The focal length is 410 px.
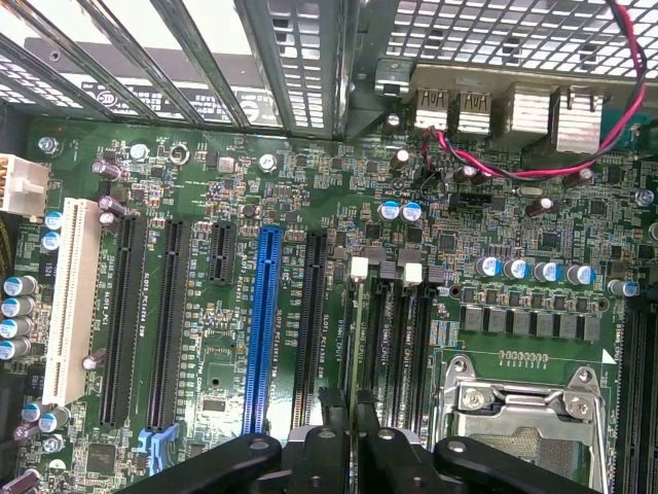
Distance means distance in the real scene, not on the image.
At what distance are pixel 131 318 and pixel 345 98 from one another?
0.130 metres

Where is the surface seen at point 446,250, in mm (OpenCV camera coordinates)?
(53, -1, 181)

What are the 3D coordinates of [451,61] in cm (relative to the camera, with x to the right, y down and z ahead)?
(4.5, -6.9, 14.6)

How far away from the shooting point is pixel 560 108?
154 millimetres

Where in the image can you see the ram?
(357,341)

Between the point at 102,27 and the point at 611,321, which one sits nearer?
the point at 102,27

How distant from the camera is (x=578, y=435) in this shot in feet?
0.560

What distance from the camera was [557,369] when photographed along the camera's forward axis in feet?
0.586

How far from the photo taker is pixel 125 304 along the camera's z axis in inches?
6.93

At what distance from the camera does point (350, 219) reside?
182 millimetres

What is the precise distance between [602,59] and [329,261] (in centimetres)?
12.5

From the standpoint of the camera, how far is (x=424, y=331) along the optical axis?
0.177 meters

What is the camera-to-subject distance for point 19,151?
0.592 feet

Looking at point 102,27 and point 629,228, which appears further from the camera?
point 629,228

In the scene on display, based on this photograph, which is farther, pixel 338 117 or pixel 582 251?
pixel 582 251

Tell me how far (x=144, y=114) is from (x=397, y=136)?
0.367 ft

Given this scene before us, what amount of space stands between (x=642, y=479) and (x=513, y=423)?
6.5cm

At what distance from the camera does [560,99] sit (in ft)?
0.503
